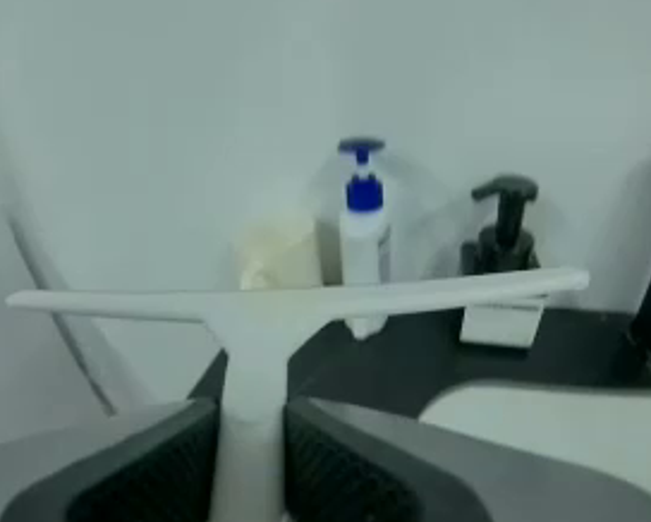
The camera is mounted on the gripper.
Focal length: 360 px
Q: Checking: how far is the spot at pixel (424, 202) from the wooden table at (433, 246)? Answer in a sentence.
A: I don't see any wooden table in this image.
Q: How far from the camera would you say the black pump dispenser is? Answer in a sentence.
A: I'd say 11.4 inches.
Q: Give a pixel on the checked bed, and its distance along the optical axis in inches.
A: The camera can't see the checked bed from here.
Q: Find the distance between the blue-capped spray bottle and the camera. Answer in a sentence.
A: It's about 11.7 inches away.
